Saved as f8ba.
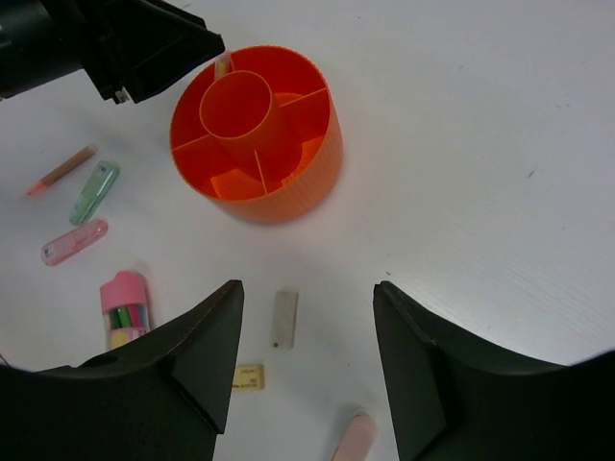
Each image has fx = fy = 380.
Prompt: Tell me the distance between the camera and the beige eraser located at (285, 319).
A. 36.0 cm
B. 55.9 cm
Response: A

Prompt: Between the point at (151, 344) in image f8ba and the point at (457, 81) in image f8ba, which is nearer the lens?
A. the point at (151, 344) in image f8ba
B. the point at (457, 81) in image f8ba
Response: A

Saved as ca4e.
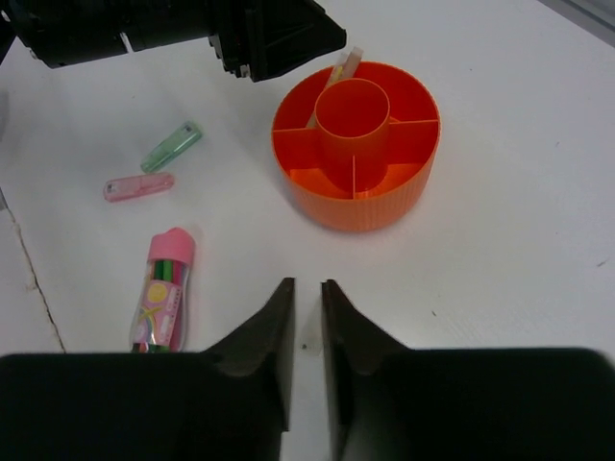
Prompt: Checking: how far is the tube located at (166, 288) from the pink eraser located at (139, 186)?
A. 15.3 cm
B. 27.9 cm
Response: A

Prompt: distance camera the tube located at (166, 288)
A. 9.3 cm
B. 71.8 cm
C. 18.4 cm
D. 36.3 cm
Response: D

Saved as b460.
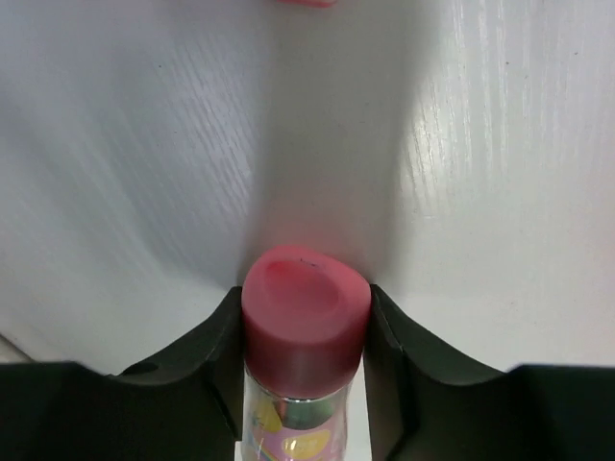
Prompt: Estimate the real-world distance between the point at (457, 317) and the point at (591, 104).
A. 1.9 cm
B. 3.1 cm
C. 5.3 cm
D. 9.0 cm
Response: D

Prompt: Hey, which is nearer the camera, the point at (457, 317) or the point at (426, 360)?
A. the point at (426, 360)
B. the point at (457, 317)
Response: A

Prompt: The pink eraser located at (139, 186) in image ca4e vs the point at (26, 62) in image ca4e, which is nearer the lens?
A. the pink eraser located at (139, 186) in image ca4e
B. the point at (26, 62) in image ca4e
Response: A

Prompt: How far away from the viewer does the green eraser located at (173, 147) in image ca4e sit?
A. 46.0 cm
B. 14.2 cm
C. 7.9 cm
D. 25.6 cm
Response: A

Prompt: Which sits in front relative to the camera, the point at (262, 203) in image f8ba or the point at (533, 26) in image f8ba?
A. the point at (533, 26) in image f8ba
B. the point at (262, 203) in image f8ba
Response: B

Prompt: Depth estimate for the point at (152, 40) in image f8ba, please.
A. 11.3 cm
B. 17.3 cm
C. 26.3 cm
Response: C

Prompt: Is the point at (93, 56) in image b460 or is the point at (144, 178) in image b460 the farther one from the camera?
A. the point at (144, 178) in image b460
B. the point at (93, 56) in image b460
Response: A

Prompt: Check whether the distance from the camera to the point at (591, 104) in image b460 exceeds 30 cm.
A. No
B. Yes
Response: A

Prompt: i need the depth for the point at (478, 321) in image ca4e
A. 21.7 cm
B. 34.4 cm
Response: B

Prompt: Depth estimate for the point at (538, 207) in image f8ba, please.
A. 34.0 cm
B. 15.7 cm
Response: A

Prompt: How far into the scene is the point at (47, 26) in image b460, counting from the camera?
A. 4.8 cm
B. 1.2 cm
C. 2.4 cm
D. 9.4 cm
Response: D

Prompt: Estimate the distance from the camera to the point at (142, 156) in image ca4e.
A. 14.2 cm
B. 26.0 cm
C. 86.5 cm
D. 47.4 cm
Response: D

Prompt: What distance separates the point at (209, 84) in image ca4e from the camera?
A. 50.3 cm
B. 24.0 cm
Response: A

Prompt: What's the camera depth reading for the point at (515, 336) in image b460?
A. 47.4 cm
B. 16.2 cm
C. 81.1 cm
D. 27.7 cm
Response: B

